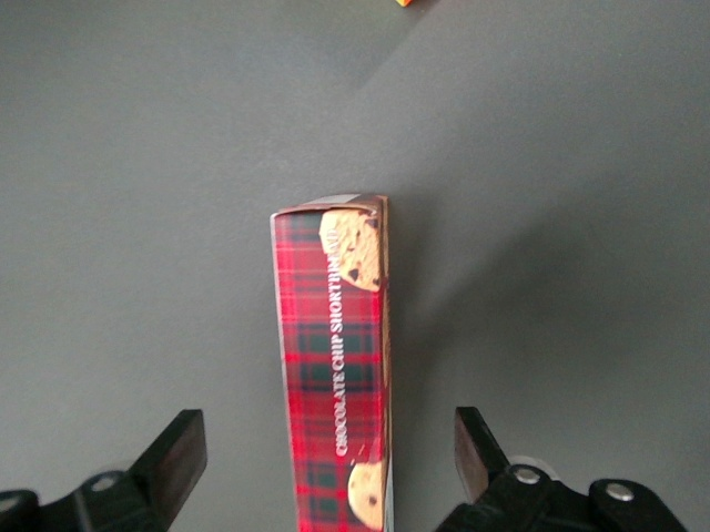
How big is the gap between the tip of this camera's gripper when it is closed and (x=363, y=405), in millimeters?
21

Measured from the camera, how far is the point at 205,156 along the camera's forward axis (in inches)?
9.79

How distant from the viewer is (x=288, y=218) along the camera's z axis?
16.7 cm

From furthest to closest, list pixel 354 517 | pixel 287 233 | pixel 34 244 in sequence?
pixel 34 244 → pixel 354 517 → pixel 287 233

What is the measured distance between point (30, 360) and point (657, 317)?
0.399 meters

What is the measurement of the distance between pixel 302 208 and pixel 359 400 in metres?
0.082

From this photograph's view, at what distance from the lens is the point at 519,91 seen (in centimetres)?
22.2

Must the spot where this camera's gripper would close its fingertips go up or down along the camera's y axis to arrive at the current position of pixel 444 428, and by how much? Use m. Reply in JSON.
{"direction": "down", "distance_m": 0.046}

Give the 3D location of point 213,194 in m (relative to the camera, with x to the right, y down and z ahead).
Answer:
(-0.085, -0.046, 0.253)

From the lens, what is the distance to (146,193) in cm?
25.8

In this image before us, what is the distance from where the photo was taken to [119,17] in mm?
237

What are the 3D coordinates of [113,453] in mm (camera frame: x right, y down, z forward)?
(-174, 130, 304)

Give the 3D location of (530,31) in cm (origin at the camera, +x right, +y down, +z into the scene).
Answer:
(8.7, -12.1, 21.6)

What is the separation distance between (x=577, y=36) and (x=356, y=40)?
111 mm

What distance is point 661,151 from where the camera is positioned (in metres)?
0.221

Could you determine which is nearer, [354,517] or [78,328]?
[354,517]

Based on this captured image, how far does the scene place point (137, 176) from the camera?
0.256 metres

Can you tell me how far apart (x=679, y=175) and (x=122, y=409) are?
1.206 ft

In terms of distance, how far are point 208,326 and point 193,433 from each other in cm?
14.1

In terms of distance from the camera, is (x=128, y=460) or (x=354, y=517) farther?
(x=128, y=460)

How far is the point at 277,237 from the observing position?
0.171 m

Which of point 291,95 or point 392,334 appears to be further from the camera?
point 392,334

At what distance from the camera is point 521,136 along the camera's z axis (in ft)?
0.746

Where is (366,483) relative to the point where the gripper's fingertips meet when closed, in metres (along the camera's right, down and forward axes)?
(0.016, 0.040, 0.022)

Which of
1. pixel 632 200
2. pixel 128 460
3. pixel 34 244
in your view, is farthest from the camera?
pixel 128 460

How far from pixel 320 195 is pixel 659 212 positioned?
184mm

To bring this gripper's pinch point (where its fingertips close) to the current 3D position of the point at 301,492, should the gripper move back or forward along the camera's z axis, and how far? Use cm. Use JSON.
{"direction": "forward", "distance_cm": 2.8}
